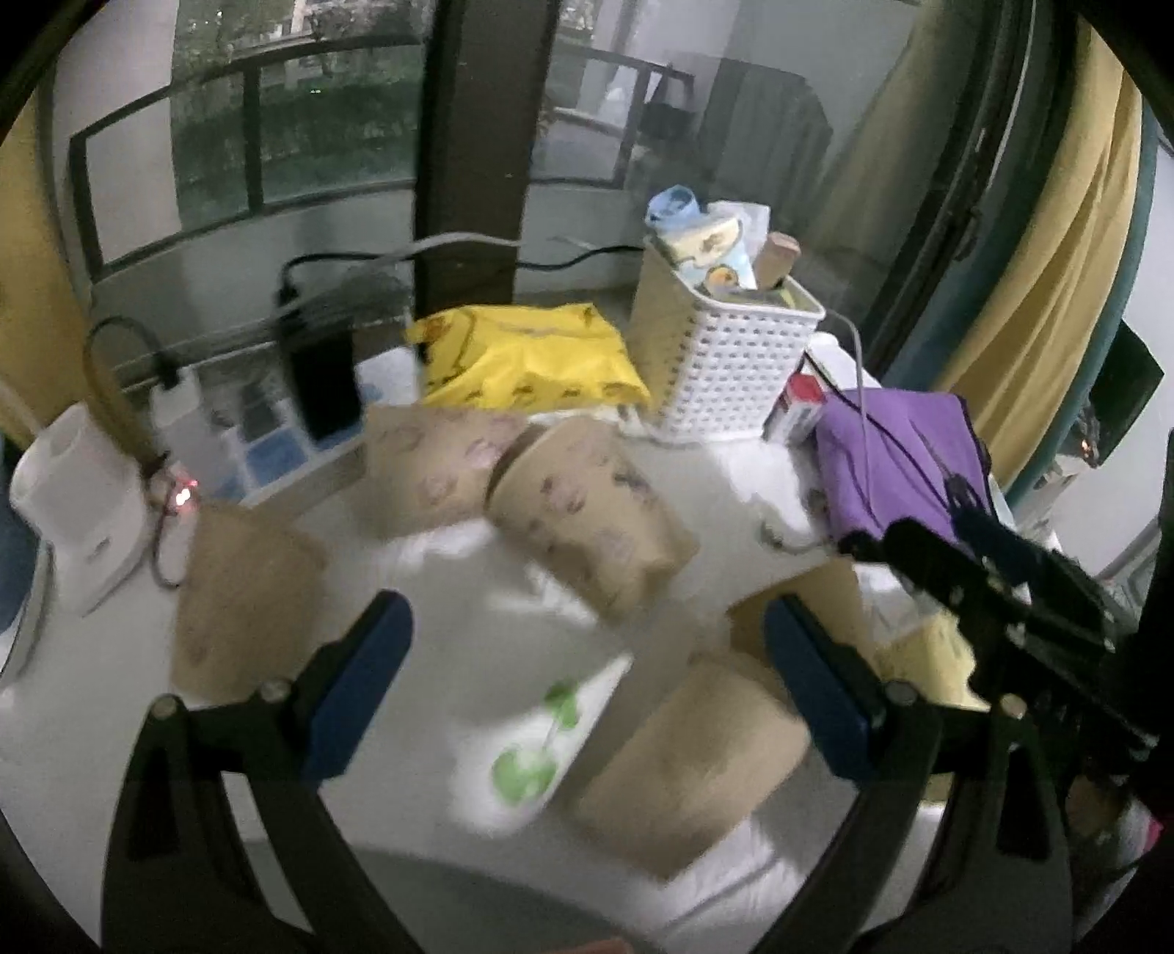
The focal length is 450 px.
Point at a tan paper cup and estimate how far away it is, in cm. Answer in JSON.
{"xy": [569, 498], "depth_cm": 19.0}
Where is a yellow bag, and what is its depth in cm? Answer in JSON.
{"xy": [491, 356], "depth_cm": 23.1}
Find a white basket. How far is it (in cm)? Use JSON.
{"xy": [715, 365], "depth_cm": 25.5}
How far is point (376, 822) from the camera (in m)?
0.13
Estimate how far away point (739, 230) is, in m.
0.22
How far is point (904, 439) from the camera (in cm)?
30.2
